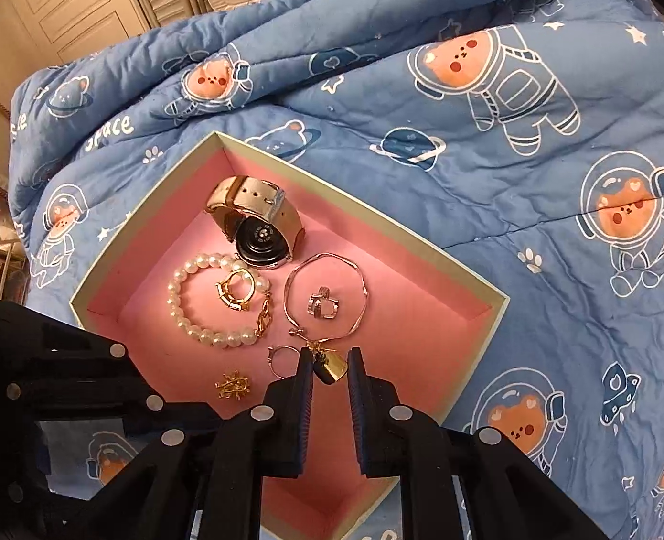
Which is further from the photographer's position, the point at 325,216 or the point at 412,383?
the point at 325,216

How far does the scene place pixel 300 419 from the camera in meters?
0.08

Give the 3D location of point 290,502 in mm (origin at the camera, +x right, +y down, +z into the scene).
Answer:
(-22, 124, 120)

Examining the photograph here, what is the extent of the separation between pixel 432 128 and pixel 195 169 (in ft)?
0.53

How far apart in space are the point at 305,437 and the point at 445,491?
4.3cm

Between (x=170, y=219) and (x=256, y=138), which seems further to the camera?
(x=256, y=138)

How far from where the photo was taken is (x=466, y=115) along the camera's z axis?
6.08 inches

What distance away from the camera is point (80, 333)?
8.8 centimetres

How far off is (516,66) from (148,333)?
0.918 feet

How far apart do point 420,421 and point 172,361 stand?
0.502 ft

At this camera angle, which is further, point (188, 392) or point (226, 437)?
point (188, 392)

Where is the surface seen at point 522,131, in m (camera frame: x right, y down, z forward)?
(0.117, -0.086, 0.138)

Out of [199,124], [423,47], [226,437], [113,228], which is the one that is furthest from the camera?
[199,124]

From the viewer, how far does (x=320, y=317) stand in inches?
6.51

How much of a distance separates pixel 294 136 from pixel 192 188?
0.09m

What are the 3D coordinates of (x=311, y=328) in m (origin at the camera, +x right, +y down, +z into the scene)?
(-0.011, 0.033, 0.164)

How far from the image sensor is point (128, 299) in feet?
0.57

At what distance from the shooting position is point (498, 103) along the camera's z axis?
0.13 m

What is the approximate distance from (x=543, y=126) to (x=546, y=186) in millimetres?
41

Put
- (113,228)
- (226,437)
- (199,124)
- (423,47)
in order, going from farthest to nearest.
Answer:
(199,124) > (113,228) > (423,47) > (226,437)

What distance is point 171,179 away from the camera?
0.517 ft

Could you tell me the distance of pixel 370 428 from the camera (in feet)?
0.24

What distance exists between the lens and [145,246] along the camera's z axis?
0.17m
